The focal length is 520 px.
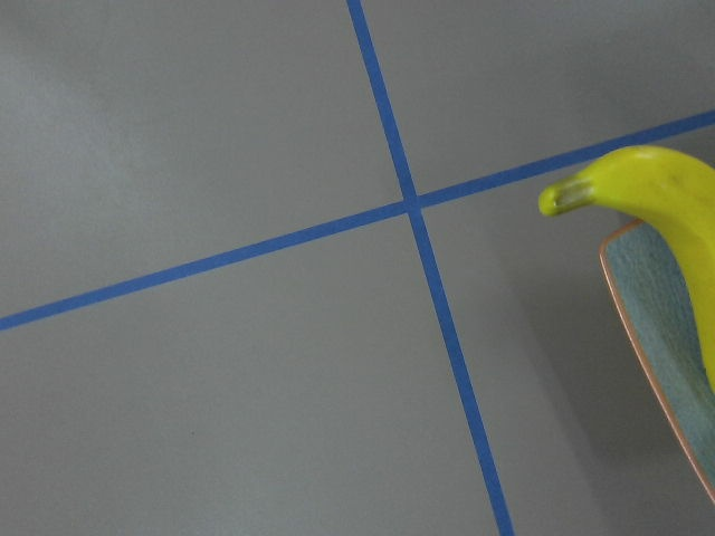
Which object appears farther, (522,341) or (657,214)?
(522,341)

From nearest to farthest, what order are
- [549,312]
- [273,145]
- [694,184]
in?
1. [694,184]
2. [549,312]
3. [273,145]

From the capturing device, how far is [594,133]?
37.4 cm

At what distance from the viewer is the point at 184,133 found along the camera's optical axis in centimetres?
40.9

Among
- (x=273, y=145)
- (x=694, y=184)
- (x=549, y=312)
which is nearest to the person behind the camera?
(x=694, y=184)

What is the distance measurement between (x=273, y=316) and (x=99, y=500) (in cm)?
19.8

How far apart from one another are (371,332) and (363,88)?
7.27 inches

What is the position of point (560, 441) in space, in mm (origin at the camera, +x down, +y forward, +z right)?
(122, 367, 144)

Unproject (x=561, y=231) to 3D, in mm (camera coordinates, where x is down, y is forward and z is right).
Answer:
(-28, 374, 147)

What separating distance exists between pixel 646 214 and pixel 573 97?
0.14 m

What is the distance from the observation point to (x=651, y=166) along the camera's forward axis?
10.50 inches

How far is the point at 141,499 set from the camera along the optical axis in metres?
0.40

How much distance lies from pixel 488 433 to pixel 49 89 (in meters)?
0.44

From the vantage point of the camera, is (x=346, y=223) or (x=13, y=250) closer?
(x=346, y=223)

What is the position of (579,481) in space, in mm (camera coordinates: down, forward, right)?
(149, 365, 156)

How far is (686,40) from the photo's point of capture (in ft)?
1.21

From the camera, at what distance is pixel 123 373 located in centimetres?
40.4

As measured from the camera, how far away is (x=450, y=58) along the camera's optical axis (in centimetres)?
38.8

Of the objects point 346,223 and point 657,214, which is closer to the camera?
point 657,214

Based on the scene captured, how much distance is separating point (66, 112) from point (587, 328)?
1.438ft

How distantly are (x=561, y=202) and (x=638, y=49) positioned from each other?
186mm

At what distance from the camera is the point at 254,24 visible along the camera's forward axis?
0.41 m

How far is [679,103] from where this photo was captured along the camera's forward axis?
0.37 m
